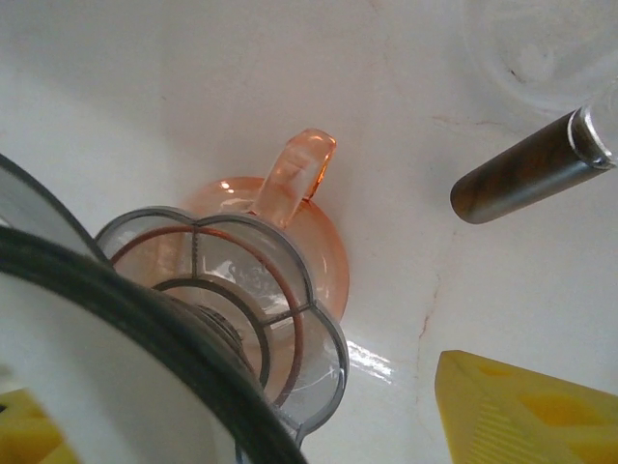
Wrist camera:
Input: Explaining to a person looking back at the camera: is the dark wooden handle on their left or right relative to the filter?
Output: left
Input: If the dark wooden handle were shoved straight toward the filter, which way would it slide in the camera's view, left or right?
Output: left
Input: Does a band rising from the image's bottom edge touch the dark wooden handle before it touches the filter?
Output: no
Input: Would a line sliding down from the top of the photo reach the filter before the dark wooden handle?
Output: no
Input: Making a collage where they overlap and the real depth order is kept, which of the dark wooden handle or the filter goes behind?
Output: the dark wooden handle
